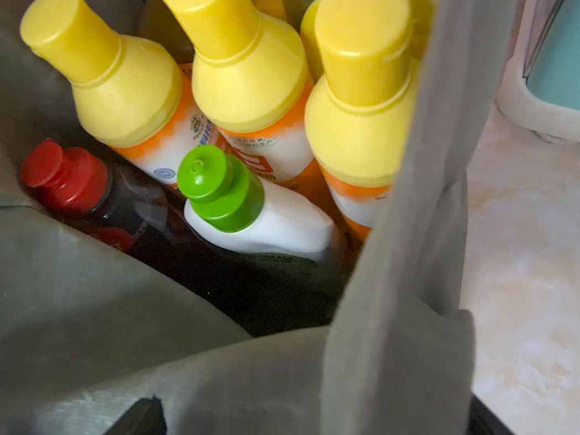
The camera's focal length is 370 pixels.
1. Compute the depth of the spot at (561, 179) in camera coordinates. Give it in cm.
about 29.9 cm
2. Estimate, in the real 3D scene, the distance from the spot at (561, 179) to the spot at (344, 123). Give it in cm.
about 26.4 cm
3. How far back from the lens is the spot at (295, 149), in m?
about 0.186 m
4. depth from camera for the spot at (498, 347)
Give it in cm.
about 27.8 cm
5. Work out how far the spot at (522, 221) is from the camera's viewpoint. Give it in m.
about 0.299 m
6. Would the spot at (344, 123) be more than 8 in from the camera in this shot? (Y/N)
N
